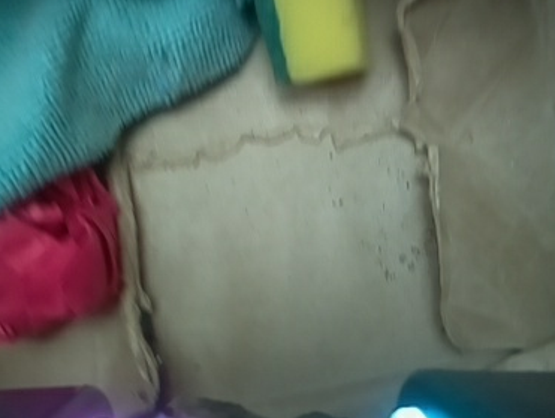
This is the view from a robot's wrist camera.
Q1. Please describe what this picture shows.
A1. The picture shows a ribbed teal cloth, a crumpled red item and a yellow and green sponge on a worn beige surface with ragged seams, with parts of a gripper visible along the bottom edge.

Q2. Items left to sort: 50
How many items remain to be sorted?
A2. There are 50 items left to sort.

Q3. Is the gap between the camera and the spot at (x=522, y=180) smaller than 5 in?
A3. No.

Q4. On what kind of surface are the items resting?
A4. A worn, pale beige surface

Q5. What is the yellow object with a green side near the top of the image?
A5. It appears to be a cleaning sponge.

